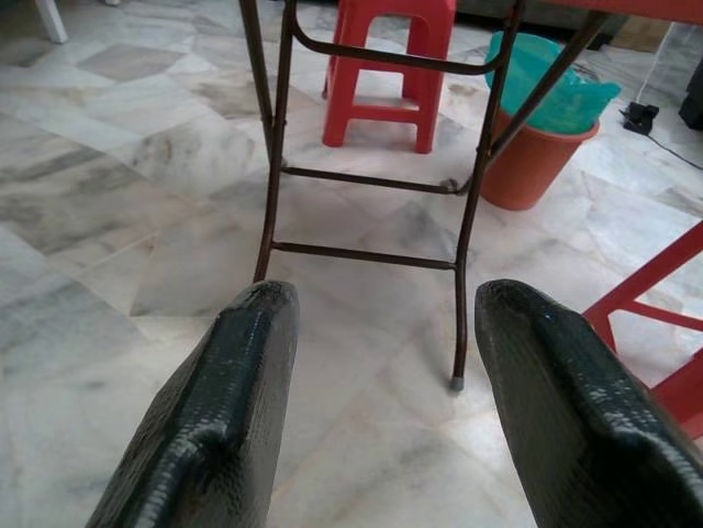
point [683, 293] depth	42.7 inches
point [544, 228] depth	45.7 inches
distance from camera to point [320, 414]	31.0 inches
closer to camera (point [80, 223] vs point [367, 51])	Point [367, 51]
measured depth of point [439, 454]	30.1 inches
